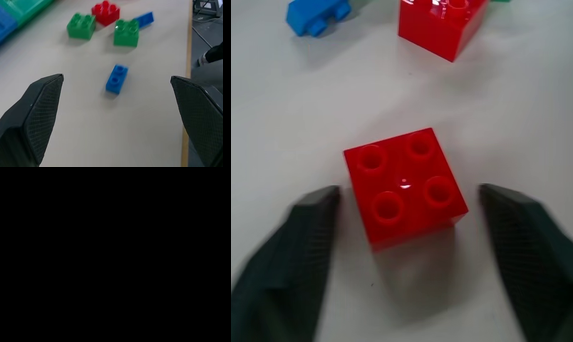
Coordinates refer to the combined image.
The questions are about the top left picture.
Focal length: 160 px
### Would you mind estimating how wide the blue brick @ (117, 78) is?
1.7 cm wide.

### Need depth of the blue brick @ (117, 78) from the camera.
Estimated at 16.9 cm.

